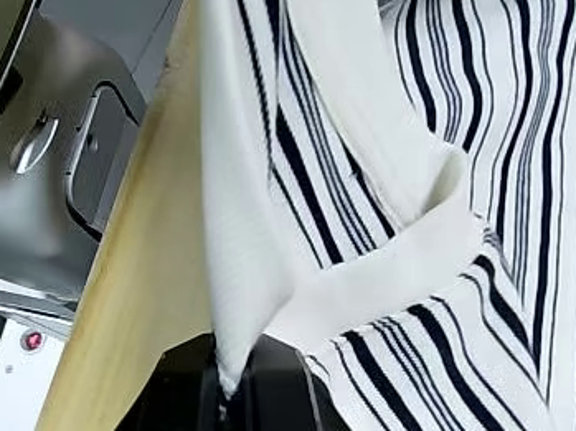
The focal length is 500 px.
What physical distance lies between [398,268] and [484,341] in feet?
0.103

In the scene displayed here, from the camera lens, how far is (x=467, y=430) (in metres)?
0.128

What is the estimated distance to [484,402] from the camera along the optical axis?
13.3 cm

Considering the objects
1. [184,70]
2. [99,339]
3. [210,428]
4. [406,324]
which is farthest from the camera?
[184,70]

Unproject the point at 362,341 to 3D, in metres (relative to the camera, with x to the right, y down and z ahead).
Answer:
(0.021, 0.035, 0.138)

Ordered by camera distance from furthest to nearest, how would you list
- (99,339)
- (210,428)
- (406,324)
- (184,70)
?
(184,70) → (99,339) → (406,324) → (210,428)

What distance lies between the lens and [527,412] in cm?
13.5

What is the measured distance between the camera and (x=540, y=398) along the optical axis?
13.9 cm

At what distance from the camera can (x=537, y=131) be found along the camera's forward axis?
0.183 meters

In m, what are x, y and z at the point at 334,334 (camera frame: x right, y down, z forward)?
(0.012, 0.030, 0.127)

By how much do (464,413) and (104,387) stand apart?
119 mm

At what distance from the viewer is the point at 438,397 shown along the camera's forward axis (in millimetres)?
130

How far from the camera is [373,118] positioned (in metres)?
0.160

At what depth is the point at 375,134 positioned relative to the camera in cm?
15.9

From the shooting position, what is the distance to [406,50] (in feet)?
0.656

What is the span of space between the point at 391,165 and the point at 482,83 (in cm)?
5.8

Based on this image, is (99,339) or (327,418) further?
(99,339)

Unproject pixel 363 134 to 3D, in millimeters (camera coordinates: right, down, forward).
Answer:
(22, -23, 157)

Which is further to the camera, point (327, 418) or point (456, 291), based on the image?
point (456, 291)

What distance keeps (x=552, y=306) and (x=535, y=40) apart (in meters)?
0.097

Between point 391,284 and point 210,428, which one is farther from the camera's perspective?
point 391,284

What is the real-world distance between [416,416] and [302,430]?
2.95 inches

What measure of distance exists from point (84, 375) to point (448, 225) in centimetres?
13.2
